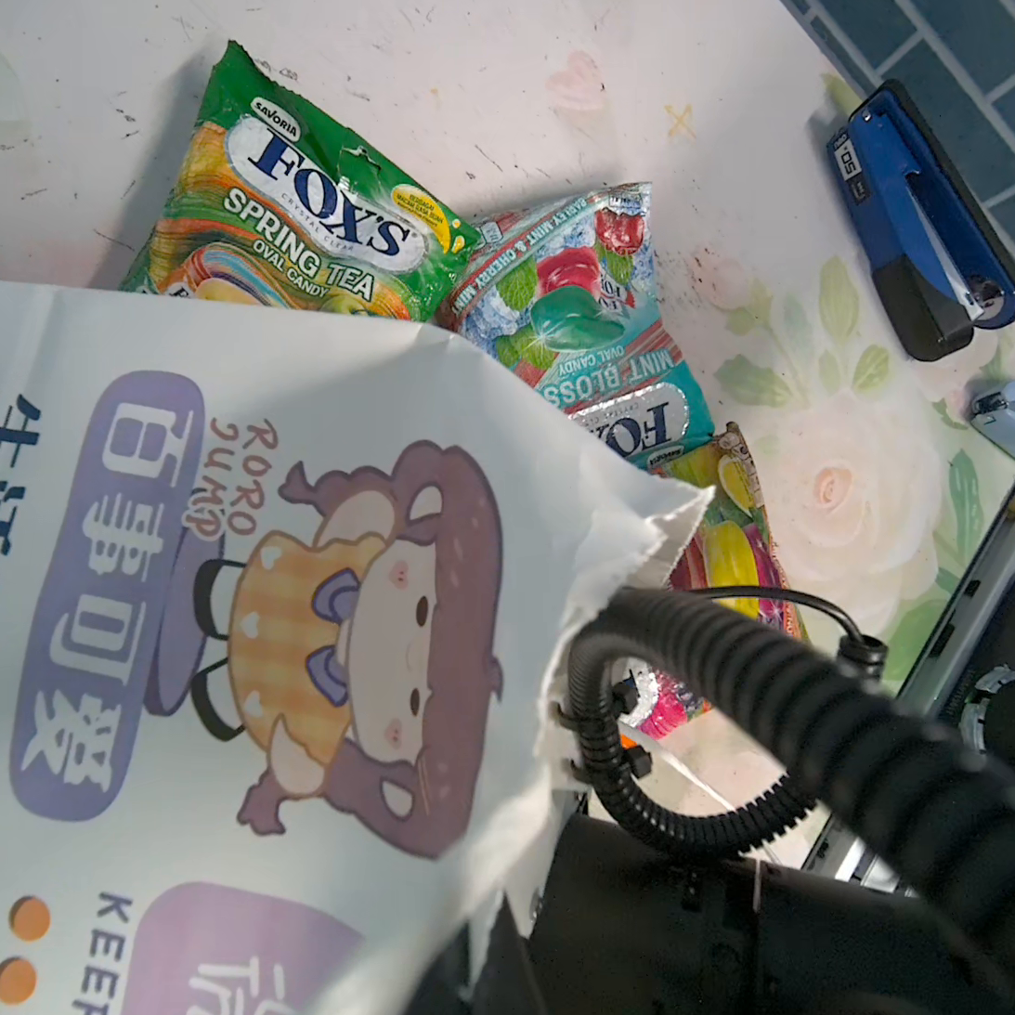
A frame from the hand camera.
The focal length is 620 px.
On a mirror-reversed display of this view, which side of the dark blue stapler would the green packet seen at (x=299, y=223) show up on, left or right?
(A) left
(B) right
(B)
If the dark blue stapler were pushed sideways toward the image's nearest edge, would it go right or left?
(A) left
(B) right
(B)
